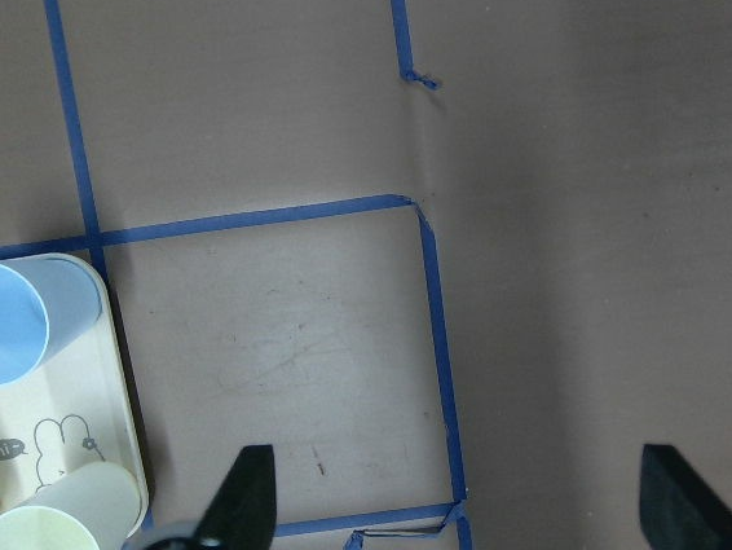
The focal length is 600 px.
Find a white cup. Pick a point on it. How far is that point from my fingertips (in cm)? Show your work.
Where the fingertips would meet: at (463, 457), depth ≈ 16.0 cm
White cup: at (91, 510), depth ≈ 38.6 cm
Ahead = object depth - fingertip depth = 38.6 - 16.0 = 22.6 cm
Right of the fingertips ≈ -22.3 cm
Down from the fingertips ≈ 11.6 cm
Total distance = sqrt(ahead^2 + right^2 + down^2) = sqrt(22.6^2 + (-22.3)^2 + 11.6^2) = 33.8 cm
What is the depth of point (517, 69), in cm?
42.4
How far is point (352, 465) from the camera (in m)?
0.455
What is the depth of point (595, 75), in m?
0.425
